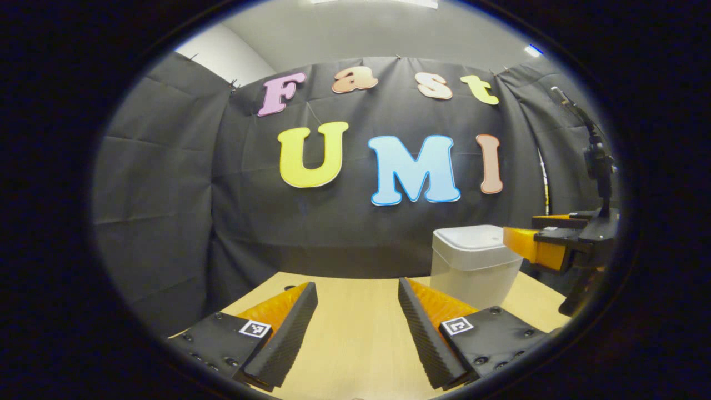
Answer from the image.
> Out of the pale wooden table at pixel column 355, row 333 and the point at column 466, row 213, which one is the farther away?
the point at column 466, row 213
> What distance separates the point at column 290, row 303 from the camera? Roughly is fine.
~10 cm
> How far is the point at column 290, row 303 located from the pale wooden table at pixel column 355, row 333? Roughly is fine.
~44 cm
